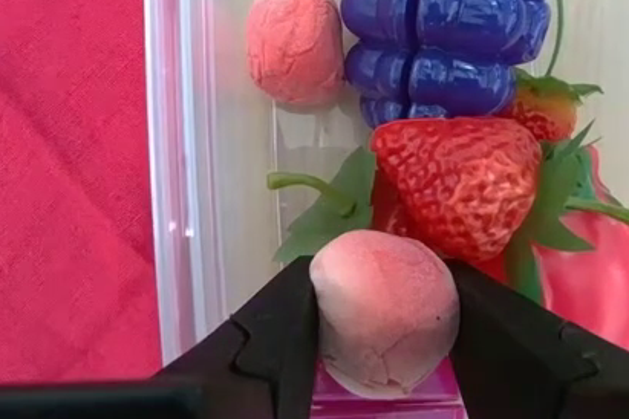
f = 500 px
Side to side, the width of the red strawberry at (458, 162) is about 3 cm.
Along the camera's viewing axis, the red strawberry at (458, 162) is 10 cm out.
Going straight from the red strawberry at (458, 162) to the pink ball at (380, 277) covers 3 cm.
